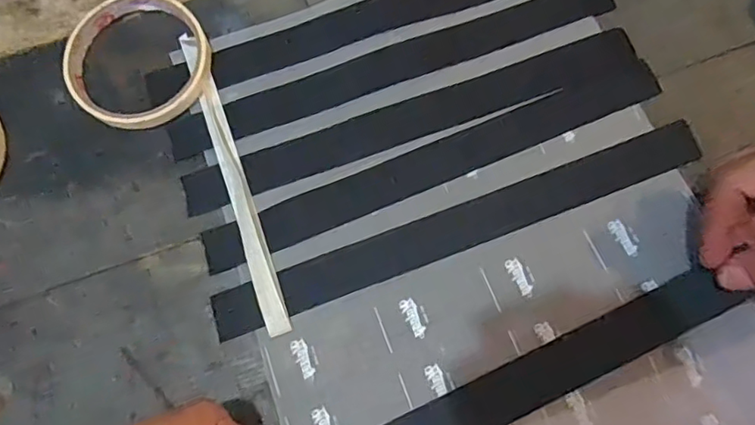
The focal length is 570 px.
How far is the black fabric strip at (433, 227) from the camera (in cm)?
32.5
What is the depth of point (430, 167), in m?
0.332
